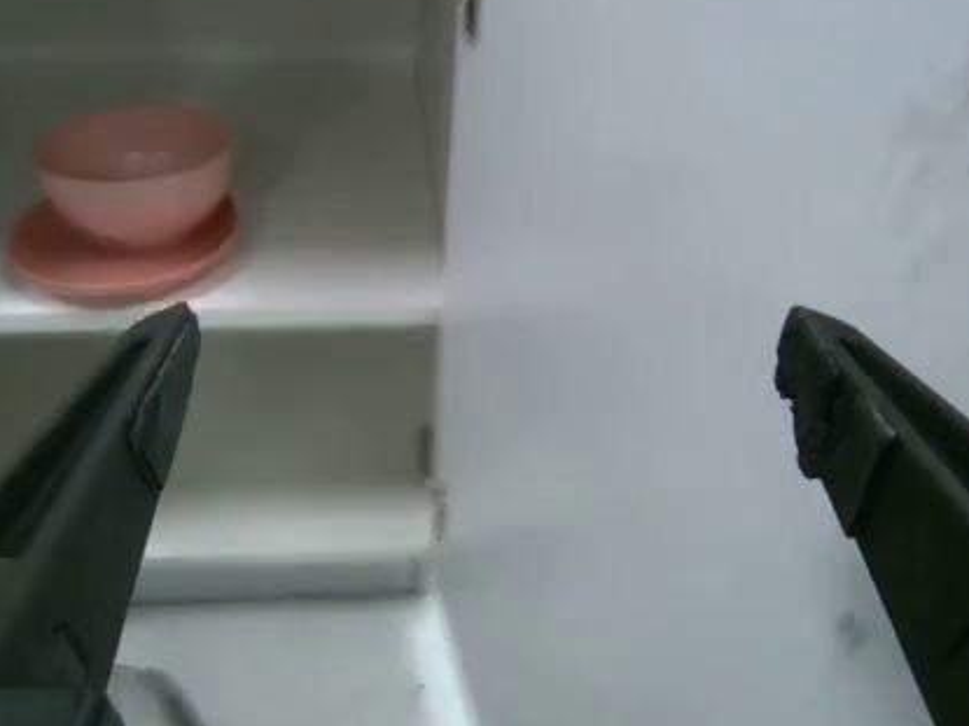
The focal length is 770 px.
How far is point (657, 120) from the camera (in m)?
0.232
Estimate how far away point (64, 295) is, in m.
0.527
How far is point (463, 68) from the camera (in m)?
0.416
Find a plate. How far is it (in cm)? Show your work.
Position in the image: (117, 255)
Endpoints: (10, 256), (230, 253)
Span in pixels = sqrt((230 - 10)^2 + (256 - 253)^2) = 220 px
Physical span ≈ 15.6 cm
Distance = focal length * physical span / span in pixels = 770 * 15.6 / 220 = 54.6 cm
